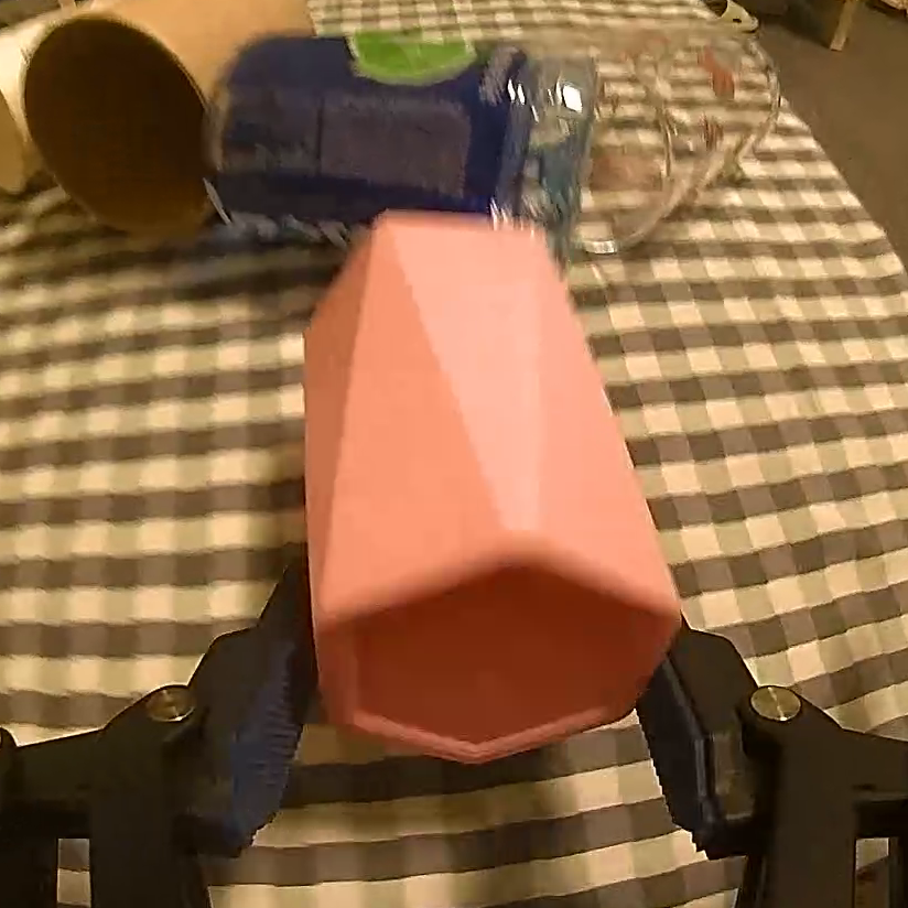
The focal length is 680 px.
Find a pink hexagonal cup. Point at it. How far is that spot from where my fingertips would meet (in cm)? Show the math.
Where the fingertips would meet: at (469, 579), depth ~ 13.1 cm
Pink hexagonal cup: at (492, 585), depth ~ 8.2 cm
Ahead = object depth - fingertip depth = 8.2 - 13.1 = -4.9 cm
Right of the fingertips ~ 0.3 cm
Down from the fingertips ~ -1.2 cm
Straight-line distance = sqrt(ahead**2 + right**2 + down**2) = sqrt((-4.9)**2 + 0.3**2 + (-1.2)**2) = 5.1 cm
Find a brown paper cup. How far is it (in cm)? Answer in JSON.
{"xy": [123, 78], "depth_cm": 21.1}
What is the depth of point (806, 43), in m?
1.385
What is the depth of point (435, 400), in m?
0.100
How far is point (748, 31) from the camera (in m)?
1.372
